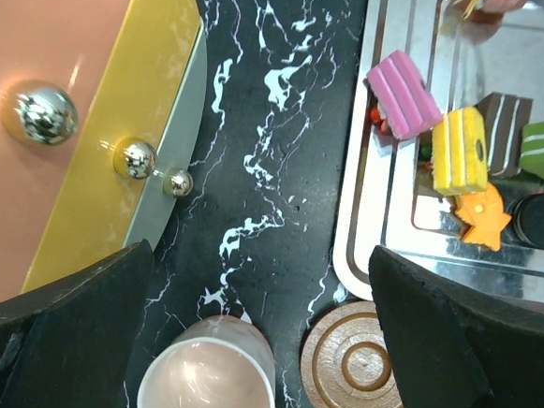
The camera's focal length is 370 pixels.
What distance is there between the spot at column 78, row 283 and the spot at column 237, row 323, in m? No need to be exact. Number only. 0.20
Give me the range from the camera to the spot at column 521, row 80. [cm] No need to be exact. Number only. 33
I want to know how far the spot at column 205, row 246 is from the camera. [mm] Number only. 326
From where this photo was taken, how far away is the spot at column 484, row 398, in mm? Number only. 71
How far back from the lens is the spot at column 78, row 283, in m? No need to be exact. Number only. 0.10
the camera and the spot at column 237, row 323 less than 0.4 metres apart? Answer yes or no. Yes
